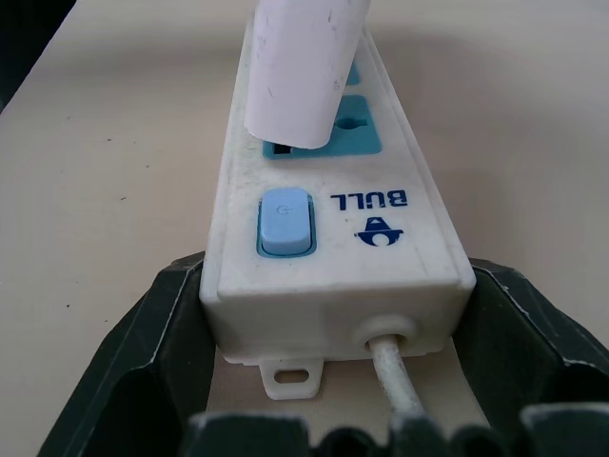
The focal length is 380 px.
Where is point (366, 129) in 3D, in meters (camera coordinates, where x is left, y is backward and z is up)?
(-0.018, -0.104, 0.027)

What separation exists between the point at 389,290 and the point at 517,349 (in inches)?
0.93

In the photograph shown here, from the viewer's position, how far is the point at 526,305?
0.066m

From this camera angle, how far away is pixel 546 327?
6.2 cm

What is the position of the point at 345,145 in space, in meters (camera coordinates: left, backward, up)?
(-0.012, -0.100, 0.022)

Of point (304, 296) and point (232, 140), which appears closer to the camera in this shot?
point (304, 296)

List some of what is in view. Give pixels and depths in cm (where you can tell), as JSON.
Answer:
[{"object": "pale blue rocker switch", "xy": [284, 222], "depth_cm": 7.9}, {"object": "thin white cord", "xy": [392, 381]}, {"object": "small boxy white plastic charger", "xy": [297, 67], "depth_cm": 8.1}, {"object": "blue printed logo", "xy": [378, 228], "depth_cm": 8.1}]

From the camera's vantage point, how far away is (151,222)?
13.5cm

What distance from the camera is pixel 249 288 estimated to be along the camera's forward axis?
2.81 inches

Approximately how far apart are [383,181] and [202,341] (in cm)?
5.4

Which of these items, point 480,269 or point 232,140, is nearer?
point 480,269

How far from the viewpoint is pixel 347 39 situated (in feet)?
0.261

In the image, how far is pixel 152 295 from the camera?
70 millimetres

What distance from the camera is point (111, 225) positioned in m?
0.134

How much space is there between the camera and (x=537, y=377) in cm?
6.1

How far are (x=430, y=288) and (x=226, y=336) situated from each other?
0.042 m

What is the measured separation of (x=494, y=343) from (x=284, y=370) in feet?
0.158
